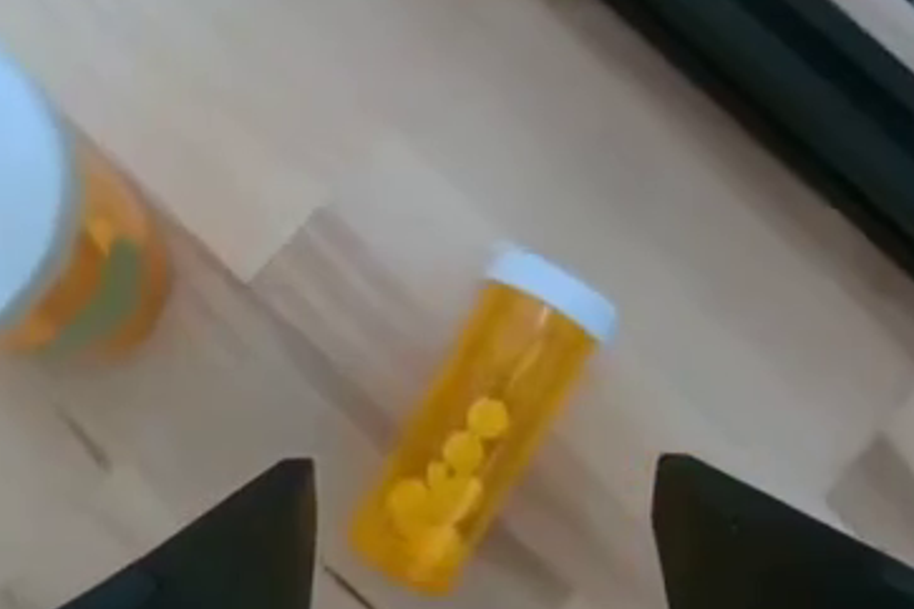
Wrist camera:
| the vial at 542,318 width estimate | 2.2cm. |
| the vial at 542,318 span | 6.7cm. |
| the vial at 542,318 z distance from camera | 15.5cm. |
